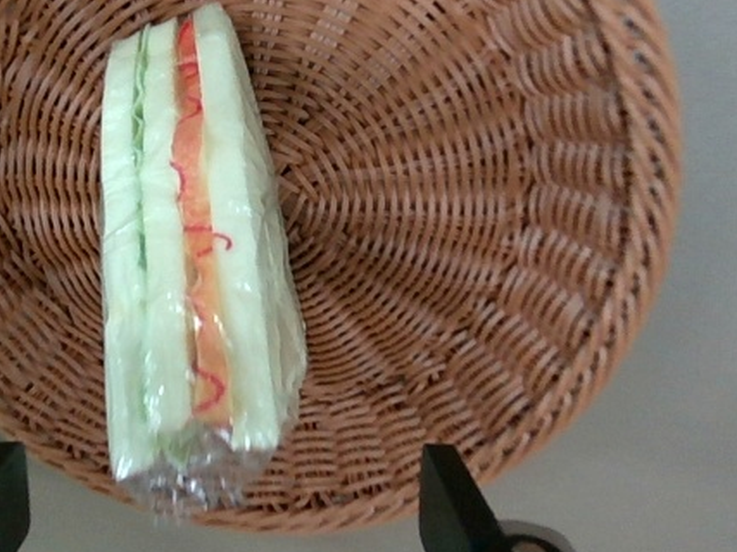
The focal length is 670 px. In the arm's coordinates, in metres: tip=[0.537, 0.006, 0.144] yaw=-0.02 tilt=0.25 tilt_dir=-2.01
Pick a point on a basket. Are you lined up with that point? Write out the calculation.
Basket: at (453, 35)
Where the gripper would land: (245, 388)
Gap right in the picture ≈ 0.063 m
Gap up in the picture ≈ 0.085 m
Picture right, in the arm's axes = (cos(yaw), sin(yaw)) = (cos(-0.02), sin(-0.02)) = (1.000, -0.020)
Picture up, in the arm's axes = (-sin(yaw), cos(yaw)) = (0.020, 1.000)
Move = gap right × picture right + gap up × picture up = 0.063 × (1.000, -0.020) + 0.085 × (0.020, 1.000) = (0.065, 0.084) m
Target = tip + move = (0.537, 0.006) + (0.065, 0.084) = (0.602, 0.090) m
Distance to move = √(0.065² + 0.084²) = 0.106 m
Lined up (within 0.02 m)? 0.106 ≥ 0.02, so no
